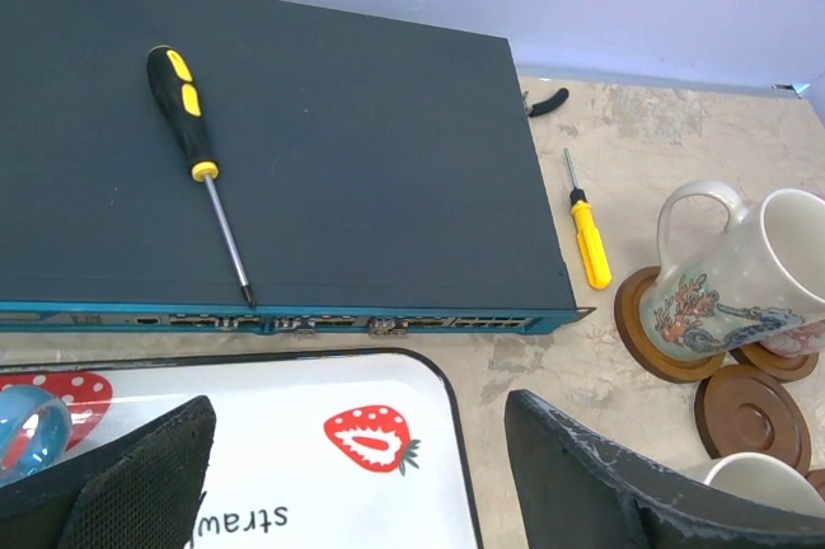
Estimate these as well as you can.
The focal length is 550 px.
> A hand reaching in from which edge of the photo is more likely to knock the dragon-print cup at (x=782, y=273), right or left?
right
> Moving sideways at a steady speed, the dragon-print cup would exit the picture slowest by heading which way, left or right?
left
